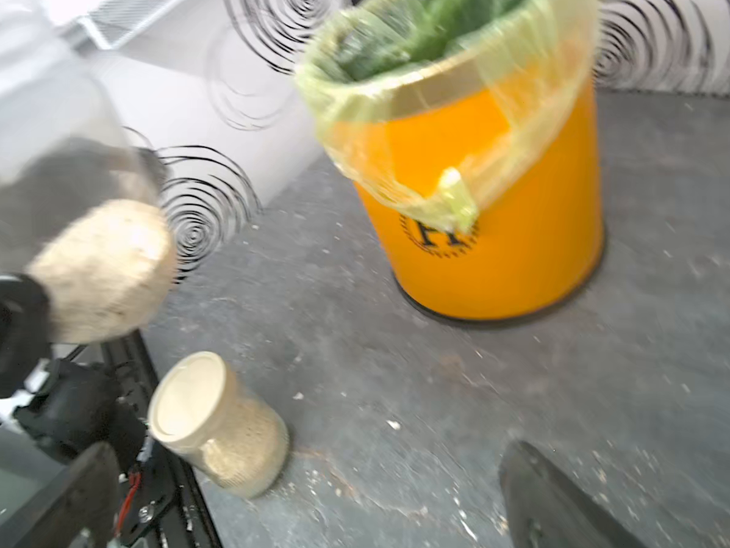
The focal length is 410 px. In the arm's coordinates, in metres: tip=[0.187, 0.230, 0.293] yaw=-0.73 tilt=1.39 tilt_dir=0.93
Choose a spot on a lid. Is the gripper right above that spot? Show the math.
Lid: at (191, 391)
Spot straight below the gripper: below the picture
Gap right in the picture ≈ -0.201 m
Gap up in the picture ≈ 0.157 m
Picture right, in the arm's axes = (cos(yaw), sin(yaw)) = (cos(-0.73), sin(-0.73)) = (0.745, -0.667)
Picture up, in the arm's axes = (-sin(yaw), cos(yaw)) = (0.667, 0.745)
Move = gap right × picture right + gap up × picture up = -0.201 × (0.745, -0.667) + 0.157 × (0.667, 0.745) = (-0.045, 0.251) m
Target = tip + move = (0.187, 0.230) + (-0.045, 0.251) = (0.142, 0.481) m
Distance to move = √((-0.045)² + 0.251²) = 0.255 m
Lined up (within 0.02 m)? 0.255 ≥ 0.02, so no
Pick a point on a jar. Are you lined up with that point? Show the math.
Jar: at (211, 421)
Spot straight below the gripper: below the picture
Gap right in the picture ≈ -0.178 m
Gap up in the picture ≈ 0.130 m
Picture right, in the arm's axes = (cos(yaw), sin(yaw)) = (cos(-0.73), sin(-0.73)) = (0.745, -0.667)
Picture up, in the arm's axes = (-sin(yaw), cos(yaw)) = (0.667, 0.745)
Move = gap right × picture right + gap up × picture up = -0.178 × (0.745, -0.667) + 0.130 × (0.667, 0.745) = (-0.046, 0.216) m
Target = tip + move = (0.187, 0.230) + (-0.046, 0.216) = (0.141, 0.446) m
Distance to move = √((-0.046)² + 0.216²) = 0.221 m
Lined up (within 0.02 m)? 0.221 ≥ 0.02, so no
